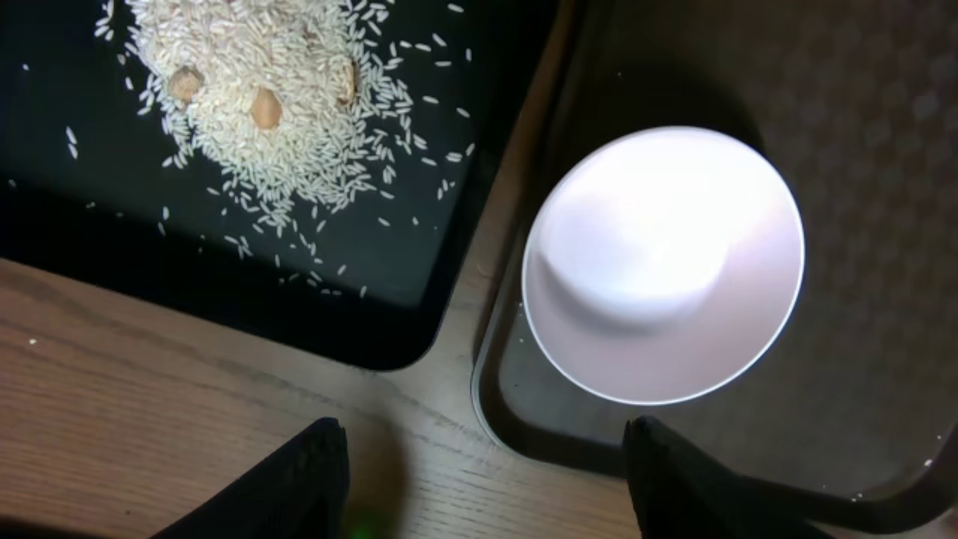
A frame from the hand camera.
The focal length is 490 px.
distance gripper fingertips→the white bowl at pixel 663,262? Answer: About 17.8 cm straight-line.
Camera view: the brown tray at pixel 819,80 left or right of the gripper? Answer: That's right.
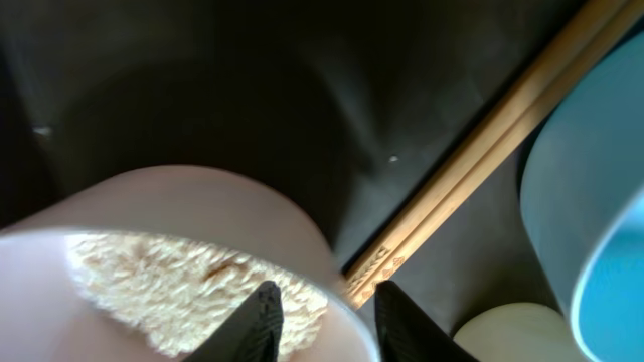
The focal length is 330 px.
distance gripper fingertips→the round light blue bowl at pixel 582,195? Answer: About 7.2 cm straight-line.
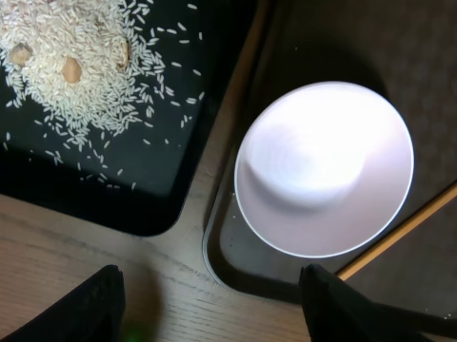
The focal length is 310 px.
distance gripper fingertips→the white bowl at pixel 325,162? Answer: About 17.7 cm straight-line.
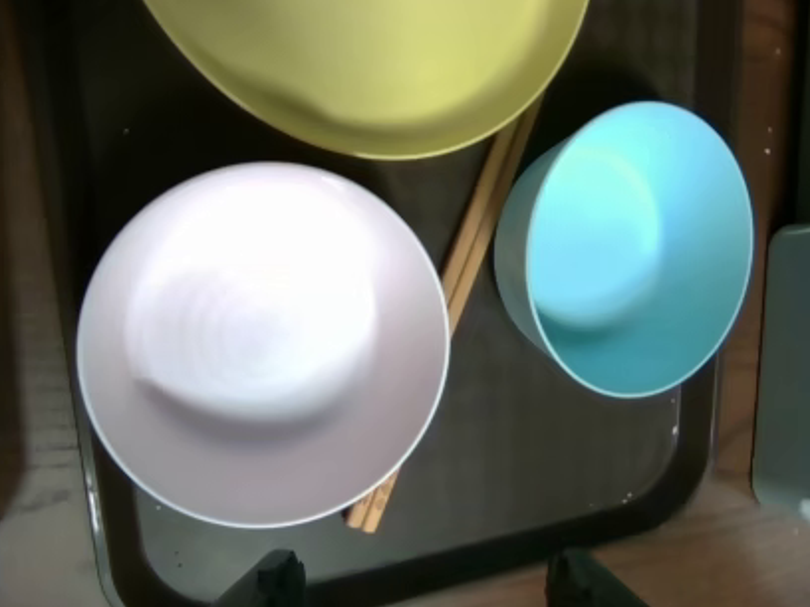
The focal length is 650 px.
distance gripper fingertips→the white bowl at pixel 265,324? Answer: About 17.0 cm straight-line.
